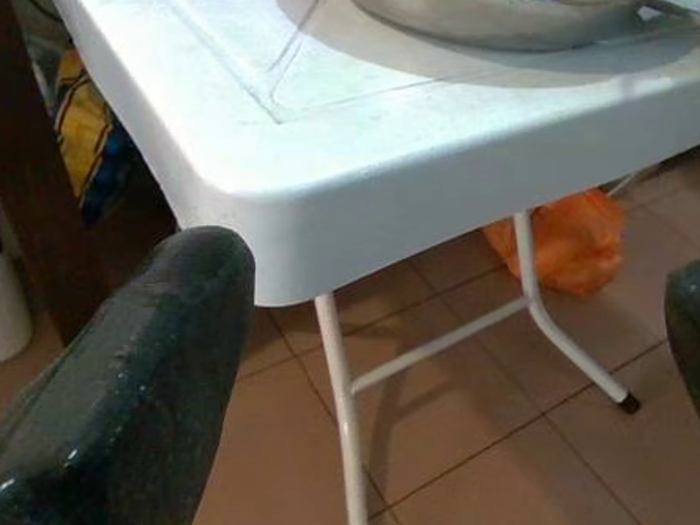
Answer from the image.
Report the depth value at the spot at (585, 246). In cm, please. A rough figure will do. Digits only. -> 111
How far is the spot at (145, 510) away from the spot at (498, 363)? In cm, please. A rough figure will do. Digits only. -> 103
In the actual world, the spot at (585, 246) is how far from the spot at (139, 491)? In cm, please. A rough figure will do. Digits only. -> 114
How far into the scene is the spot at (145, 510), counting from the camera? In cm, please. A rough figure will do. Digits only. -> 7
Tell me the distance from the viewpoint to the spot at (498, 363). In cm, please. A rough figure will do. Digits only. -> 105
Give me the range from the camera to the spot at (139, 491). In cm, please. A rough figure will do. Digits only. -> 6
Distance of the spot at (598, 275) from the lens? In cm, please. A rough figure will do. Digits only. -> 113
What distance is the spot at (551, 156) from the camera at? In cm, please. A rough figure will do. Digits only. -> 22
